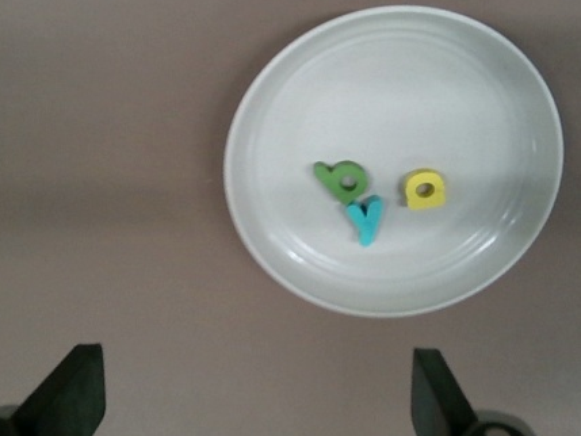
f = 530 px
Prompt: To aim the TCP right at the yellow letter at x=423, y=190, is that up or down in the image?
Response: up

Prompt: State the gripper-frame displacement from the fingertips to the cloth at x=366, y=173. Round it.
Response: I can't spot any cloth.

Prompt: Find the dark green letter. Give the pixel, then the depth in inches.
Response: x=341, y=179, 13 in

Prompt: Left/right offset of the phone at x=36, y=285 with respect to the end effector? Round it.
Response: I can't spot any phone.

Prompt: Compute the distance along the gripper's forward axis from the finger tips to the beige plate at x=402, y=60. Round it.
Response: approximately 6 in

